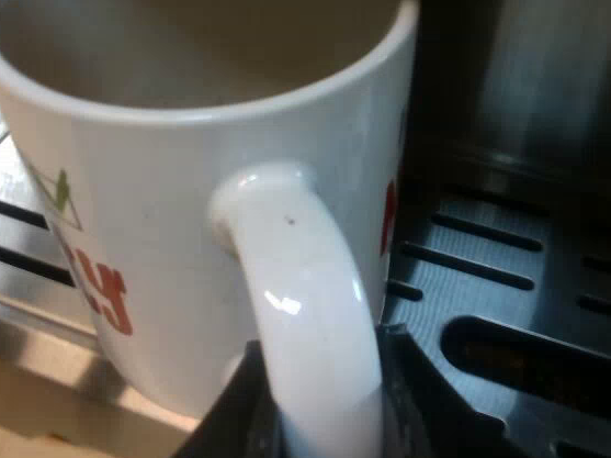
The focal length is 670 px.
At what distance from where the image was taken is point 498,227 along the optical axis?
0.216m

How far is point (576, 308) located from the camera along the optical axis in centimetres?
19.6

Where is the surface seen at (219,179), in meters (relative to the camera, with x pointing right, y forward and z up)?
(-0.013, 0.106, 0.008)

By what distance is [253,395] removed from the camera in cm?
8.3

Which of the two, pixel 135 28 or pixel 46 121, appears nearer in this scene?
pixel 46 121

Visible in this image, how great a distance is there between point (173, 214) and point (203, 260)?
0.040ft

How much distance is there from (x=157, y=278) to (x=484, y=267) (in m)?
0.116

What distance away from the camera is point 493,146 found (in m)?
0.228

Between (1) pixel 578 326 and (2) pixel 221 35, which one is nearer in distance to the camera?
(2) pixel 221 35

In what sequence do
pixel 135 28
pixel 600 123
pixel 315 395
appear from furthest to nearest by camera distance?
pixel 600 123 > pixel 135 28 > pixel 315 395

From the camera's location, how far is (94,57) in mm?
151

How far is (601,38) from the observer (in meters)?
0.186

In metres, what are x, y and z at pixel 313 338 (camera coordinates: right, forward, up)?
(0.001, 0.086, -0.014)

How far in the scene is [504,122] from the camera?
219 millimetres

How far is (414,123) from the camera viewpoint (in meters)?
0.233

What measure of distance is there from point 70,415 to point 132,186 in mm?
115

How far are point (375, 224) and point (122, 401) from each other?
0.288ft

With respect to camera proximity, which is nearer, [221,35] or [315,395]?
[315,395]

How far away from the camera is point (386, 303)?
0.646 ft

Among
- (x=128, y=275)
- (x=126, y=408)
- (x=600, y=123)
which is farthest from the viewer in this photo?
(x=600, y=123)

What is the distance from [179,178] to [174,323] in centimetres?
4.0

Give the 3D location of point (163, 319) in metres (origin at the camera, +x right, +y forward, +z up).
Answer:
(-0.028, 0.134, -0.018)

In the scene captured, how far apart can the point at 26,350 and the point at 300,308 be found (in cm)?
13.0
